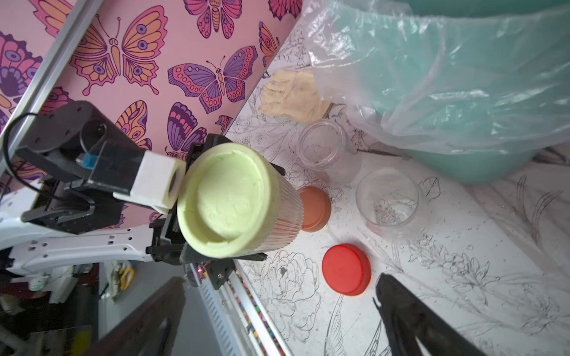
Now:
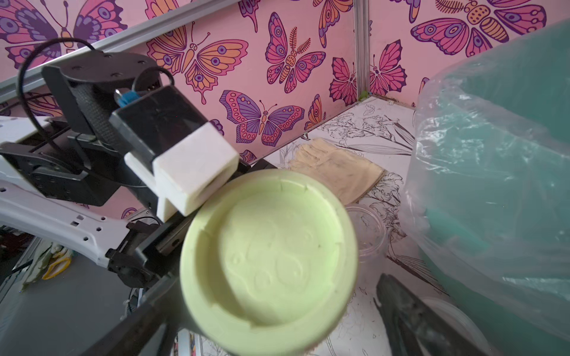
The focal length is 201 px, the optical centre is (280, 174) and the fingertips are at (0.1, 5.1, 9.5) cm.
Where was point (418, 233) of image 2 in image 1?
[364, 122]
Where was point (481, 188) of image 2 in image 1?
[365, 68]
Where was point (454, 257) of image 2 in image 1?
[382, 131]
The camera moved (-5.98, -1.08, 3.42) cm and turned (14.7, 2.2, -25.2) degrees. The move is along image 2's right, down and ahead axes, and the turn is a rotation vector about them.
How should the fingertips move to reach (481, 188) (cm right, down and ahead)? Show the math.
Match in image 1: (365, 68)
Lens distortion: small
Without the rotation = (365, 68) rotated by (-14.7, -2.2, 25.2) degrees = (374, 166)
Parallax in x = 374 - 481 = -107 px
Pixels from centre = 374 - 280 = 94 px
Depth = (focal length * move right - pixels from centre * move ahead) / parallax = (201 * (-5.98) - 94 * 3.42) / (-107) = (-1201.98 - 321.48) / (-107) = -1523.46 / (-107) = 14.2 cm
Right of the camera = (x - centre x) * depth / focal length = (481 - 280) * 14.2 / 201 = 14.2 cm
Down from the camera = (y - centre y) * depth / focal length = (188 - 174) * 14.2 / 201 = 1.0 cm
From the fingertips = (right, down, depth) - fingertips = (14.2, 1.0, 14.2) - (0.1, 5.1, 9.5) = (14.1, -4.1, 4.7) cm
Is that point where the fingertips would close? no
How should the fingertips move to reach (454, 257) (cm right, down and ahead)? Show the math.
Match in image 1: (382, 131)
Lens distortion: small
Without the rotation = (382, 131) rotated by (-14.7, -2.2, 25.2) degrees = (371, 227)
Parallax in x = 371 - 454 = -83 px
Pixels from centre = 371 - 280 = 91 px
Depth = (focal length * move right - pixels from centre * move ahead) / parallax = (201 * (-5.98) - 91 * 3.42) / (-83) = (-1201.98 - 311.22) / (-83) = -1513.2 / (-83) = 18.2 cm
Right of the camera ≈ 15.8 cm
Down from the camera ≈ 7.0 cm
From the fingertips = (right, down, depth) - fingertips = (15.8, 7.0, 18.2) - (0.1, 5.1, 9.5) = (15.7, 1.9, 8.7) cm
Is that point where the fingertips would close? no
